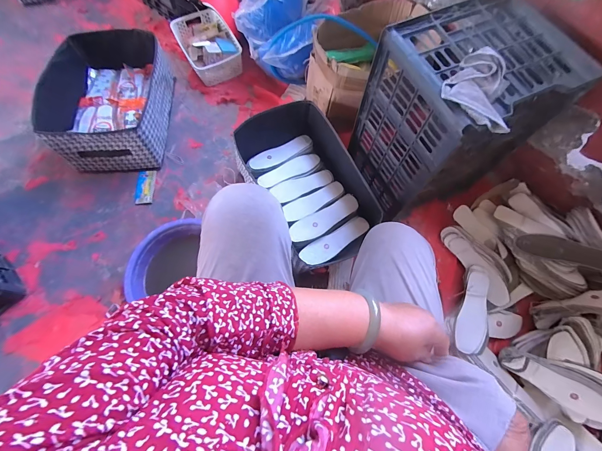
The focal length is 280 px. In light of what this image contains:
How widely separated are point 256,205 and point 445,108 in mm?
374

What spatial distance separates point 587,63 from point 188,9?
1.28 meters

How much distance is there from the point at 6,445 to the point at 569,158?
1.12 metres

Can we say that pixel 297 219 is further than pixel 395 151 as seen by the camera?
Yes

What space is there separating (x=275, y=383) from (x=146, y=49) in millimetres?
1291

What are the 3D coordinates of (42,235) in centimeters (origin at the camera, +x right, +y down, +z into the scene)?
(-84.2, 3.2, 92.6)

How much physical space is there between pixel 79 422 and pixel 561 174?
112.9cm

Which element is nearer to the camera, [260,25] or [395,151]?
[395,151]

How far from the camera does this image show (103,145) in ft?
2.80

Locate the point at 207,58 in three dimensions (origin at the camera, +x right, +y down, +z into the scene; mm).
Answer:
(-349, -624, 1064)

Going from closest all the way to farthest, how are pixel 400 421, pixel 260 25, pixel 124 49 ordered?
pixel 400 421 → pixel 260 25 → pixel 124 49

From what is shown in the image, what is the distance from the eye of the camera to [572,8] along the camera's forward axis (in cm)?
62.3

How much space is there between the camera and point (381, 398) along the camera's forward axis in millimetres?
219

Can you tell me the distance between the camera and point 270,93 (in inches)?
42.72

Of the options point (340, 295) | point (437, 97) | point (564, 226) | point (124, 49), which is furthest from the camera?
point (124, 49)

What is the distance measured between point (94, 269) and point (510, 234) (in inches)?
49.62

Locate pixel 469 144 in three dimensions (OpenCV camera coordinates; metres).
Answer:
(0.362, -0.174, 0.611)

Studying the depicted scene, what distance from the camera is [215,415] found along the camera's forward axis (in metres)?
0.18

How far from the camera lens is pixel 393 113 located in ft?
2.14

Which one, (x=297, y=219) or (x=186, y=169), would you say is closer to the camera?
(x=297, y=219)

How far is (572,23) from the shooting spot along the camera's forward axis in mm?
636

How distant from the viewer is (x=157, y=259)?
2.589 feet

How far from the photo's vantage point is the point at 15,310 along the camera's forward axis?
2.705 feet
